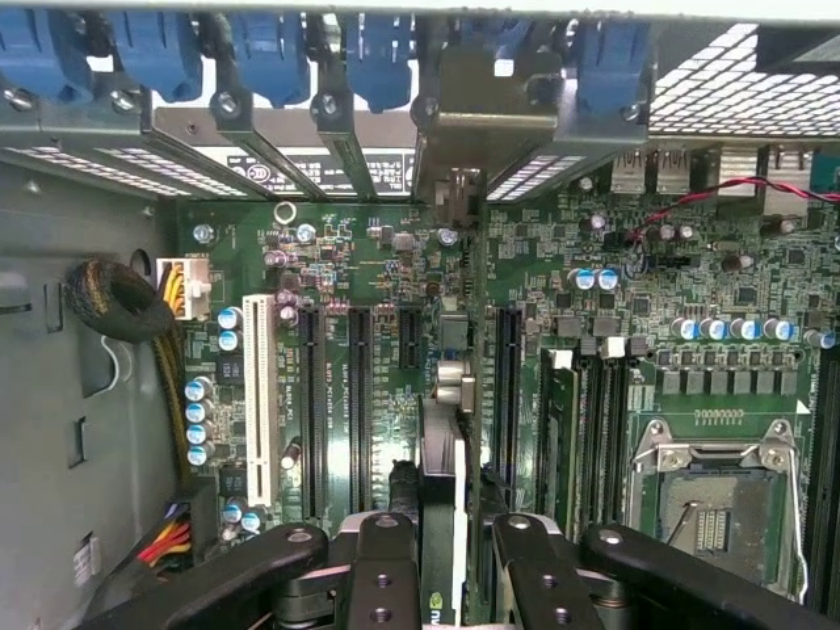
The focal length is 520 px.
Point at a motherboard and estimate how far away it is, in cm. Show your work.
Pixel: (625, 379)
Endpoints: (186, 416), (816, 397)
Apparent span = √((816 − 186)² + (416 − 397)²) = 630 px
Actual span ≈ 27.0 cm
Distance from the camera = focal length × actual span ÷ apparent span = 520 × 27.0 ÷ 630 = 22.3 cm
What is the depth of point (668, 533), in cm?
22.8
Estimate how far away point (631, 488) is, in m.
0.226
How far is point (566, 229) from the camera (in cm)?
21.5
